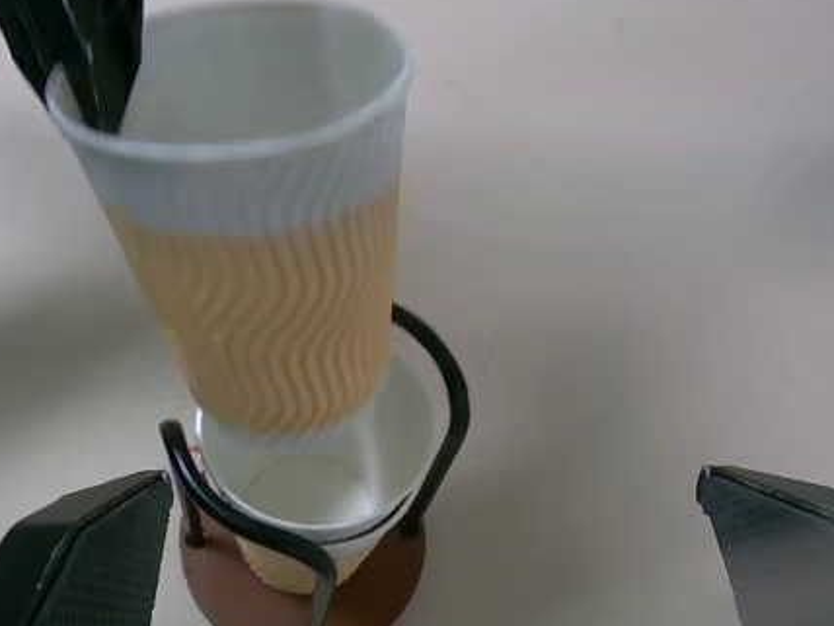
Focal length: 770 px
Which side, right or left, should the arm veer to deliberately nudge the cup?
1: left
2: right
1
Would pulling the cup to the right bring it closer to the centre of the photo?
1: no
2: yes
2
